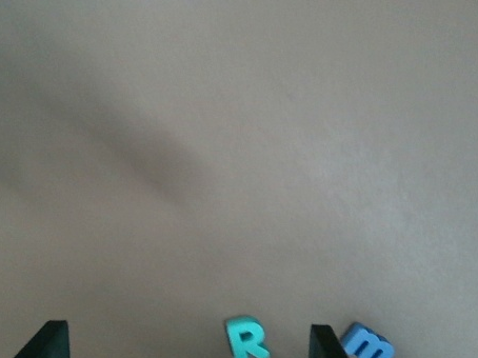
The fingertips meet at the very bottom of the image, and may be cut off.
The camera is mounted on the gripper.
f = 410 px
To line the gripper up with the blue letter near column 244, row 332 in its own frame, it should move 0.031 m to the right and 0.056 m down.
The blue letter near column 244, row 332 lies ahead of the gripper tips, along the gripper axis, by 0.135 m.
